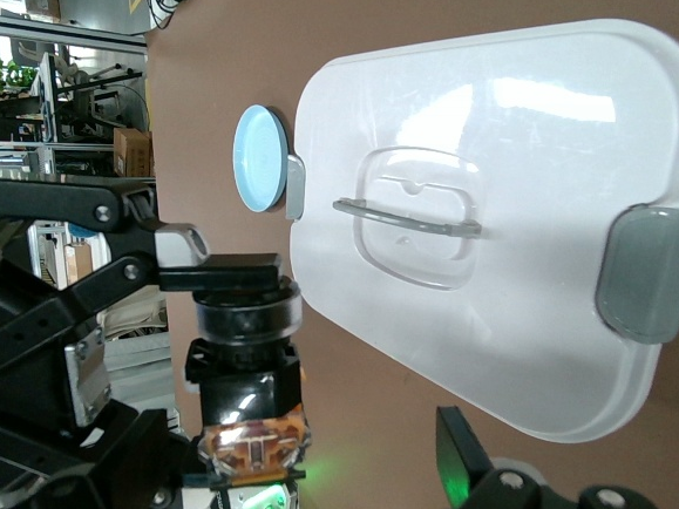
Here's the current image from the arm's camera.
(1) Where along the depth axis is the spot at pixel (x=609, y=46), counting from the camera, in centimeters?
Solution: 21.8 centimeters or so.
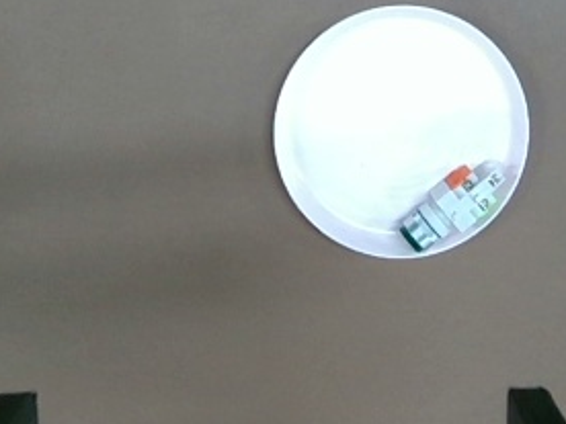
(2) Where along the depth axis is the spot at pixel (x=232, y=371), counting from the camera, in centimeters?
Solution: 63.5 centimeters or so.
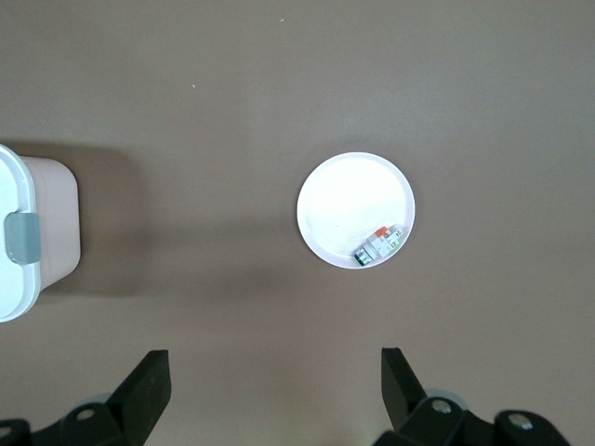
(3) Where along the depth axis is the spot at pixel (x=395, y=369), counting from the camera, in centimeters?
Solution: 12.8 centimeters or so.
